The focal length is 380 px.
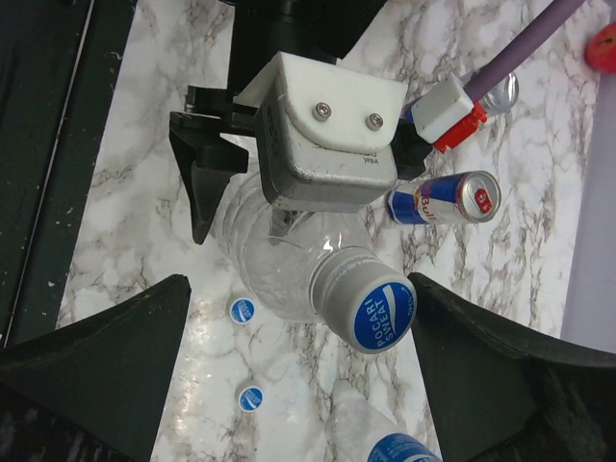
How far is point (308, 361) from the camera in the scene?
17.57 inches

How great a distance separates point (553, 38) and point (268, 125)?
684 mm

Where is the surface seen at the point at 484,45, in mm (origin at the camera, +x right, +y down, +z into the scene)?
(254, -273, 545)

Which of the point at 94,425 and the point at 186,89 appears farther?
the point at 186,89

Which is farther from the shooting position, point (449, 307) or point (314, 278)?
point (314, 278)

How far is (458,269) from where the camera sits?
1.743ft

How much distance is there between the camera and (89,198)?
14.15 inches

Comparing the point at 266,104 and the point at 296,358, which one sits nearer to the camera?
the point at 266,104

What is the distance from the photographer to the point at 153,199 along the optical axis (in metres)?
0.381

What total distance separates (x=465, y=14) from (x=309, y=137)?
548 millimetres

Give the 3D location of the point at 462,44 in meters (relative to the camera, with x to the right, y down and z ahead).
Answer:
(0.215, -0.266, 0.530)

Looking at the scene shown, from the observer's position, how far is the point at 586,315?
0.594 meters

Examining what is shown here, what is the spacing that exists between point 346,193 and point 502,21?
1.957ft

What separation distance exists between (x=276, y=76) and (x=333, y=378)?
0.410 metres

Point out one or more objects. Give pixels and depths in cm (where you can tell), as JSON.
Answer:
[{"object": "blue label band", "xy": [390, 444]}, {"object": "blue-topped cap", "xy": [378, 310], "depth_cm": 12.3}]

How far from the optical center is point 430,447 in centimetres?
51.7

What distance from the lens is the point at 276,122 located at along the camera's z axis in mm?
119

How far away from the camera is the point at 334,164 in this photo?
118mm
